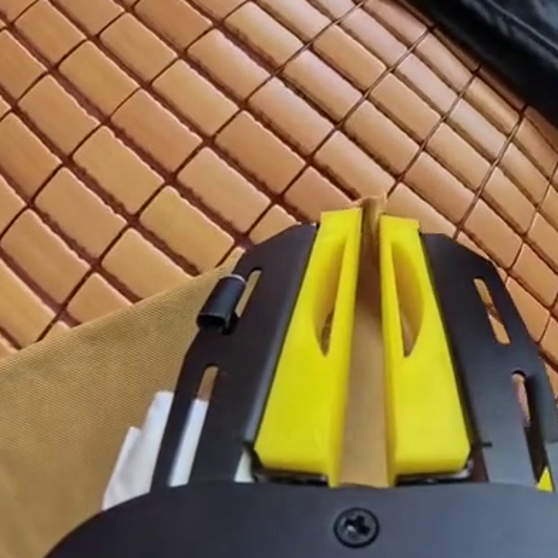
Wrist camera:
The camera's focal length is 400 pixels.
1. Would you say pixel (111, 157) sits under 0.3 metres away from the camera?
Yes
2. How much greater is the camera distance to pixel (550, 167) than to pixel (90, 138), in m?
0.041 metres
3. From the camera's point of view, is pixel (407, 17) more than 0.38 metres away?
No
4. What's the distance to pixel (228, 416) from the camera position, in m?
0.073 metres
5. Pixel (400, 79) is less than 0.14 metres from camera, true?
No
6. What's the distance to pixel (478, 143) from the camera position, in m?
0.183 metres
